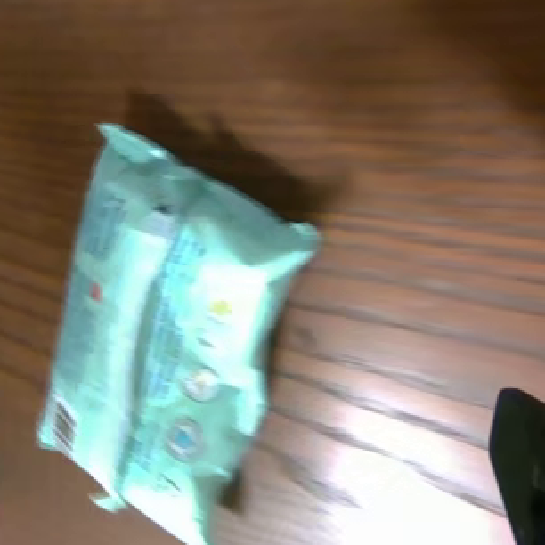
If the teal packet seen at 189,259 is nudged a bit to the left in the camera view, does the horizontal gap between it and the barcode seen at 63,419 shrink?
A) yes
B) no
A) yes
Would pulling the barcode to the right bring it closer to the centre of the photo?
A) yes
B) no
A) yes
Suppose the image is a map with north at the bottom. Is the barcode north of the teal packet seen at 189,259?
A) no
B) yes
B) yes
